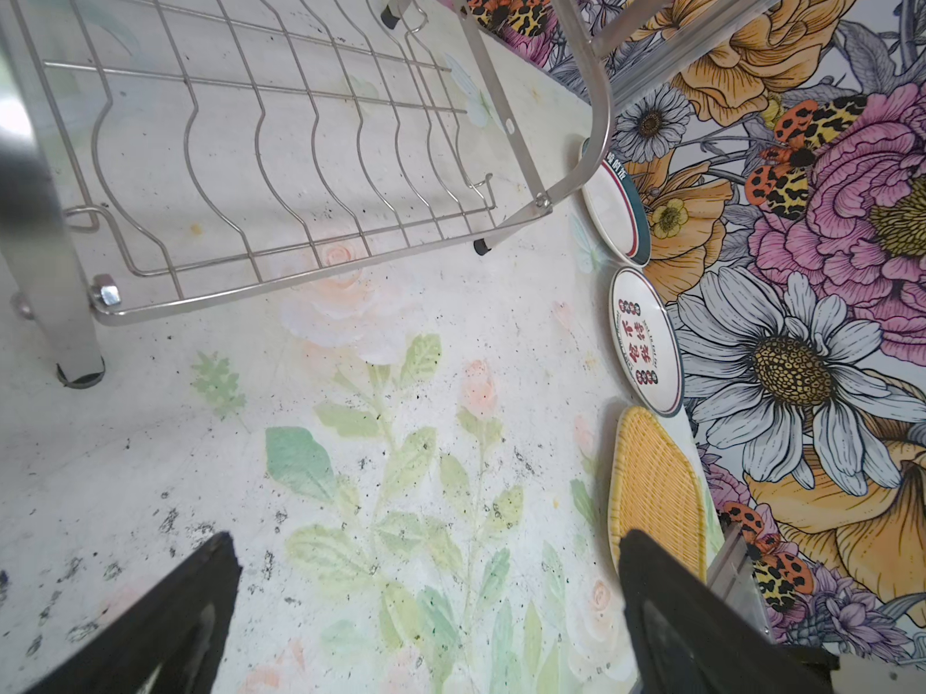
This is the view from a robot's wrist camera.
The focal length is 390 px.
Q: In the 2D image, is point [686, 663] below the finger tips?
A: Yes
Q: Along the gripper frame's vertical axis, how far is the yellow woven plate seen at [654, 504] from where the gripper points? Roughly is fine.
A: Down 27cm
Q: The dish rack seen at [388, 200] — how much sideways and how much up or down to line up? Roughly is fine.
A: Left 4cm, up 4cm
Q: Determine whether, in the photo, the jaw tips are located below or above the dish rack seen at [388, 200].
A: Below
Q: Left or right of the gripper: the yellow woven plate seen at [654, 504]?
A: Right
